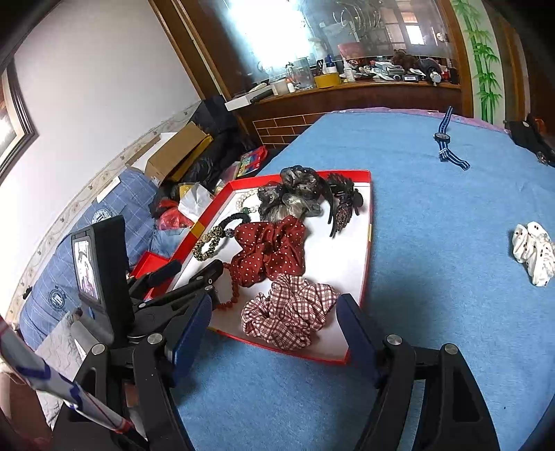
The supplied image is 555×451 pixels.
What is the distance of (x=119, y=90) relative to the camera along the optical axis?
2.966 feet

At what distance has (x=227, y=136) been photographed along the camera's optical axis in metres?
1.129

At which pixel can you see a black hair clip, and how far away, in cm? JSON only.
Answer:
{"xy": [344, 204], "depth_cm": 24.7}

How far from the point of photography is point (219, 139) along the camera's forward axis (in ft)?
3.524

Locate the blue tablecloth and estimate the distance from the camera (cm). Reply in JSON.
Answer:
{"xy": [433, 207], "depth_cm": 22.9}

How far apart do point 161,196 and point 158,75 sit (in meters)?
1.022

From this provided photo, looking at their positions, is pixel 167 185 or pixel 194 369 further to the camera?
pixel 167 185

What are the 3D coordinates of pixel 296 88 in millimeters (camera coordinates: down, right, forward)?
(-673, 100, 775)

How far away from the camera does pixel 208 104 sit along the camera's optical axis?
110.8 cm

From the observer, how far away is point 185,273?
306 millimetres

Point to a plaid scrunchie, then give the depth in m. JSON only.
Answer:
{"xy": [287, 312], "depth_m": 0.174}

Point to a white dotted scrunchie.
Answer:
(532, 253)

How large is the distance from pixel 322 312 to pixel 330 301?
0.011 metres

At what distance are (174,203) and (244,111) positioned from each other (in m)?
0.666

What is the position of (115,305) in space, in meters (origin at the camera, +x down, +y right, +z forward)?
(0.044, -0.106, 0.109)

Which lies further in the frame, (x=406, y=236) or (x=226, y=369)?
(x=406, y=236)

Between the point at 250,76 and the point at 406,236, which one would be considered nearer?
the point at 406,236

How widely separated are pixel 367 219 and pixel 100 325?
11.64 inches

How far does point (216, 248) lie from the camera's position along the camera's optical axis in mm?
317

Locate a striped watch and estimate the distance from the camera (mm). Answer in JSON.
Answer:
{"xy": [442, 138], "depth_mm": 310}

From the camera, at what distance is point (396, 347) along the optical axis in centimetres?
6.5

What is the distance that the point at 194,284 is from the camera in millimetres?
186
